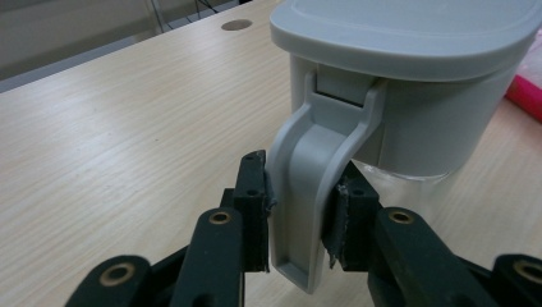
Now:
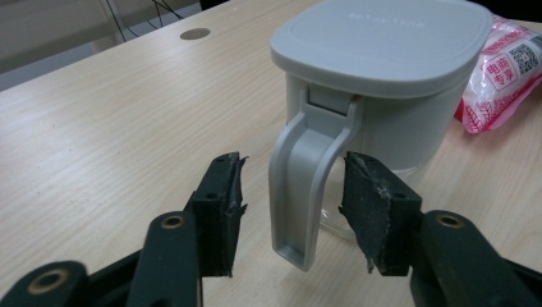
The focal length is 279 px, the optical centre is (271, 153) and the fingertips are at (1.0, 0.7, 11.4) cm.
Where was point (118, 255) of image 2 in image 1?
[152, 246]
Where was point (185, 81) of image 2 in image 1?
[226, 71]
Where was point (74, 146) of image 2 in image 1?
[114, 130]
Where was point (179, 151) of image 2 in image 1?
[219, 142]
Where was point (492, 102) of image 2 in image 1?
out of view
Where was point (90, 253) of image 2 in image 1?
[123, 242]
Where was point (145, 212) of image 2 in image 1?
[181, 204]
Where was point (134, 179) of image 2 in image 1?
[172, 168]
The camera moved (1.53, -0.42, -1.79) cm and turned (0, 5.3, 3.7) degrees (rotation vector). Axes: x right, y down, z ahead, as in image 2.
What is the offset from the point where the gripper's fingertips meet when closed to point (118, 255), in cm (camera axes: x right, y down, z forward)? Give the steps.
Match in image 1: (152, 246)
Lens distortion: small
With the camera's turn undone = (152, 246) rotated by (0, -5.3, -3.7) degrees = (127, 259)
Parallax in x = 127 − 118 = 9 px, too small to triangulate
Depth ≈ 17.2 cm
Right of the camera ≈ -9.6 cm
Down from the camera ≈ 6.3 cm
From the fingertips = (right, down, depth) − fingertips = (-9.6, 6.3, 17.2) − (1.0, 0.7, 11.4) = (-10.6, 5.6, 5.8) cm
Between the fingers? no
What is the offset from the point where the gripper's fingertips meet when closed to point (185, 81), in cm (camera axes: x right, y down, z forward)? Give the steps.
Match in image 1: (226, 71)
Lens distortion: small
With the camera's turn undone = (226, 71) rotated by (0, -5.3, -3.7) degrees = (194, 73)
Parallax in x = 194 − 185 = 9 px, too small to triangulate
Depth ≈ 32.7 cm
Right of the camera ≈ -10.1 cm
Down from the camera ≈ -8.6 cm
From the fingertips = (right, down, depth) − fingertips = (-10.1, -8.6, 32.7) − (1.0, 0.7, 11.4) = (-11.1, -9.3, 21.3) cm
Between the fingers? no
